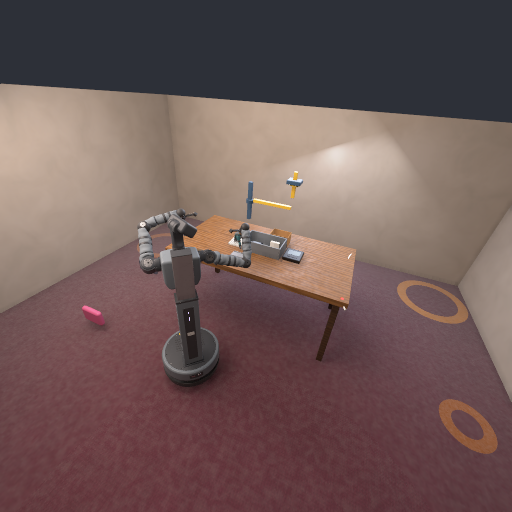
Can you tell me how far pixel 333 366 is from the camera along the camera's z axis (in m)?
2.148

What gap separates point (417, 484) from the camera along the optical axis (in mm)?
1506

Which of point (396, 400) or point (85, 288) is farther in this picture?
point (85, 288)

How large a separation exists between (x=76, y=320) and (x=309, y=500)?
2.412m

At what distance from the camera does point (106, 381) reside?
1.909 metres

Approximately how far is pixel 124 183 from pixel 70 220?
2.785 feet

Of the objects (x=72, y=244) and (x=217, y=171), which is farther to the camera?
(x=217, y=171)

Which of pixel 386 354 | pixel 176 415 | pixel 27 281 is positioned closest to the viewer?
pixel 176 415

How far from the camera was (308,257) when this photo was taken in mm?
2207

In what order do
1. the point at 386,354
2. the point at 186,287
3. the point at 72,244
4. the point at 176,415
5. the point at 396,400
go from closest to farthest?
the point at 186,287, the point at 176,415, the point at 396,400, the point at 386,354, the point at 72,244

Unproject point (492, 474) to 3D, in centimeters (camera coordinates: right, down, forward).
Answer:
(152.3, 140.8, 157.3)

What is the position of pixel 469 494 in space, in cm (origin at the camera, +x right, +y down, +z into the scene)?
(129.6, 144.8, 148.2)

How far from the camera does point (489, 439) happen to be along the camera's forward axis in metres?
1.741

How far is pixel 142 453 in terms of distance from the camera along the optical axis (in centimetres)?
154.5

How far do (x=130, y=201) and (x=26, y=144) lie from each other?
51.05 inches

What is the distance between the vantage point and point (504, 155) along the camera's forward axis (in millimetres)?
2497

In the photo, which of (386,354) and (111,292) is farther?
(111,292)

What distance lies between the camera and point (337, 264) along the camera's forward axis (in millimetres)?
2141

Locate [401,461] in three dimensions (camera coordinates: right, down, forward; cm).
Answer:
(95.3, 134.6, 159.9)

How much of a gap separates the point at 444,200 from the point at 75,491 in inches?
160.95

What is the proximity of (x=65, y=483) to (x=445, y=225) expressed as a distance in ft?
13.563

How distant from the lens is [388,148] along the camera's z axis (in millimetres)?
2849

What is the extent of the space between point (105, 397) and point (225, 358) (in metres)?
0.924
